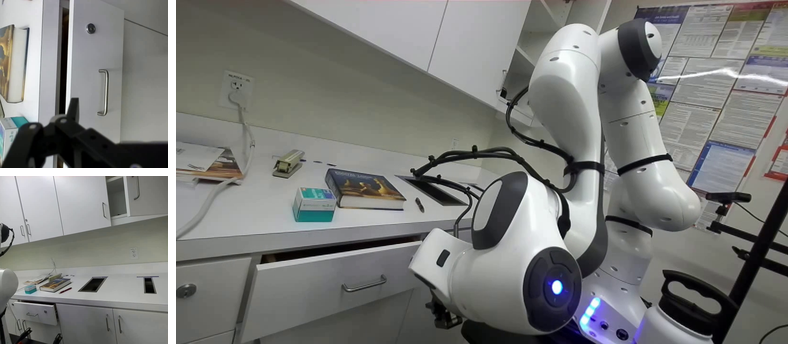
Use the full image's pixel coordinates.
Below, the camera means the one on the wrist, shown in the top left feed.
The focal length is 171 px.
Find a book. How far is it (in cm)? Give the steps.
Pixel: (10, 63)
Endpoints: (6, 101), (13, 24)
Apparent size = sqrt((13 - 6)^2 + (101 - 24)^2) = 77 px
Real size ≈ 19.5 cm
Distance = focal length * real size / apparent size = 171 * 19.5 / 77 = 43.3 cm
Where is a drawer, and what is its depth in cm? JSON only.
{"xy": [91, 63], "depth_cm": 39.5}
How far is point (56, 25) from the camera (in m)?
0.39
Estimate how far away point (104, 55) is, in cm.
42.1
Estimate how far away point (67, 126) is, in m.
0.11
